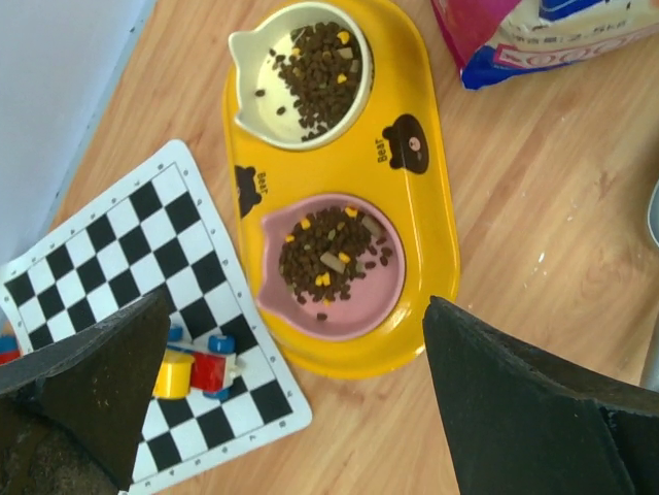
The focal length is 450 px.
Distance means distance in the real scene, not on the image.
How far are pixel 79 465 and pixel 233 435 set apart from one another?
40.5 cm

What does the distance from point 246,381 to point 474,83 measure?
356mm

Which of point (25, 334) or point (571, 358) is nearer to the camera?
point (571, 358)

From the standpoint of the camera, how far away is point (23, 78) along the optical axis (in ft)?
1.469

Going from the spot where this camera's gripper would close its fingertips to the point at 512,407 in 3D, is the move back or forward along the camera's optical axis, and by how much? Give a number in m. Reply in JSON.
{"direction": "back", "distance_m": 0.057}

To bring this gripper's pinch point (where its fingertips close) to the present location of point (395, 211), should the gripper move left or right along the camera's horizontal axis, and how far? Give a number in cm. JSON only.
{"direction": "right", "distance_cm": 6.6}

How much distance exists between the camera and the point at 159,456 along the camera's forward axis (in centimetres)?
48.1

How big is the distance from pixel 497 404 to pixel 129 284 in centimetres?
48.4

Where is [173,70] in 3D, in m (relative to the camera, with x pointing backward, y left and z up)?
(-0.495, 0.178, 0.201)

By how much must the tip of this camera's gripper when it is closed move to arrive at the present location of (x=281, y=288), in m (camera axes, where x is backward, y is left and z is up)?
(-0.266, 0.034, -0.019)

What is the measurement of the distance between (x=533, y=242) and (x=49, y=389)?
382 millimetres

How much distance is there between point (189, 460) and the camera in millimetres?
468

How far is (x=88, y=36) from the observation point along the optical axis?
0.483 metres

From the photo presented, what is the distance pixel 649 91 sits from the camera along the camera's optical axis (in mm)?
365

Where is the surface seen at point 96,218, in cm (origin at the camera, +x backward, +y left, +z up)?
(-51.7, 28.1, 3.5)

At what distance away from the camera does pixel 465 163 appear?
40.2 cm

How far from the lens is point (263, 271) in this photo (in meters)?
0.403

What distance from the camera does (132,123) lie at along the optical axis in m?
0.509

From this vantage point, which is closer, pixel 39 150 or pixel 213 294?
pixel 213 294

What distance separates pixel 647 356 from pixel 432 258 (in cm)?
16.3

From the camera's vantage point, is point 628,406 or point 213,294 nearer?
point 628,406

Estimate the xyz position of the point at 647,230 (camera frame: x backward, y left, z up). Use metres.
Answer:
(-0.331, -0.226, 0.012)

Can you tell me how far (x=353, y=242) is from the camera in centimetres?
40.2

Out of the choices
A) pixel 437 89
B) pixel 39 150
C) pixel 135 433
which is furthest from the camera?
pixel 39 150

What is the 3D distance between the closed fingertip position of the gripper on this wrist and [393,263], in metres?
0.249

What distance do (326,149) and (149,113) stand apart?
241 mm

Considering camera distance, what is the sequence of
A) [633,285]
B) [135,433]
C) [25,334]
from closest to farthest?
1. [135,433]
2. [633,285]
3. [25,334]
